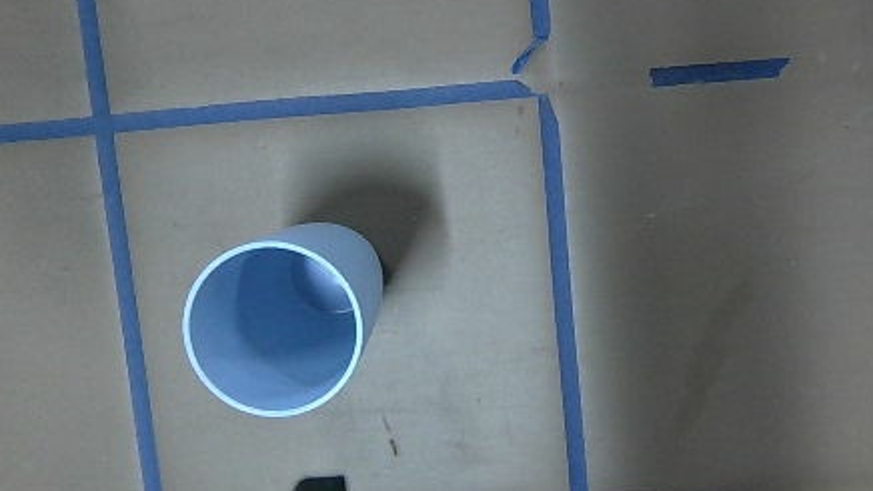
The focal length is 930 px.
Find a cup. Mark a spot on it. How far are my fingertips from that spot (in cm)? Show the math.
Where the fingertips would meet: at (637, 482), depth ≈ 16.0 cm
Cup: at (277, 315), depth ≈ 48.6 cm
Ahead = object depth − fingertip depth = 48.6 − 16.0 = 32.6 cm
Right of the fingertips ≈ -16.5 cm
Down from the fingertips ≈ 3.1 cm
Total distance = √(ahead² + right² + down²) = √(32.6² + (-16.5)² + 3.1²) = 36.7 cm
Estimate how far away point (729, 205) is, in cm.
50.3
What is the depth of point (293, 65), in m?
0.496
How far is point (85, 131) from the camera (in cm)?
50.0
